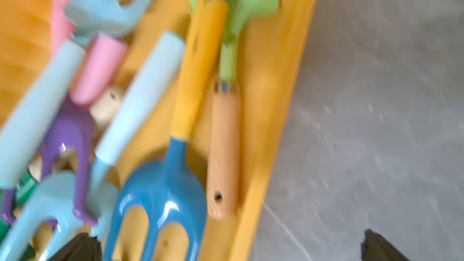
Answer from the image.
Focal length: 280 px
true length of the pink handle at (107, 51)	5.7 cm
true width of the pink handle at (107, 51)	2.4 cm
distance camera to the smooth cylindrical handle at (0, 169)	18.6 cm
